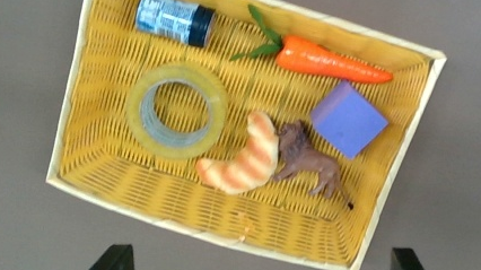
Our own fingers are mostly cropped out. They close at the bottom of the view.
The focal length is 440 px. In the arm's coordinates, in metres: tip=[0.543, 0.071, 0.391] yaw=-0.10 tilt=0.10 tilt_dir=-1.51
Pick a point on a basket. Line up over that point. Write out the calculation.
Basket: at (95, 135)
Where the gripper would land: (278, 81)
Gap right in the picture ≈ -0.230 m
Gap up in the picture ≈ -0.062 m
Picture right, in the arm's axes = (cos(yaw), sin(yaw)) = (cos(-0.10), sin(-0.10)) = (0.995, -0.100)
Picture up, in the arm's axes = (-sin(yaw), cos(yaw)) = (0.100, 0.995)
Move = gap right × picture right + gap up × picture up = -0.230 × (0.995, -0.100) + (-0.062) × (0.100, 0.995) = (-0.235, -0.039) m
New position = tip + move = (0.543, 0.071) + (-0.235, -0.039) = (0.308, 0.032) m
Distance to move = √((-0.235)² + (-0.039)²) = 0.238 m
Already lined up (within 0.02 m)? 0.238 ≥ 0.02, so no
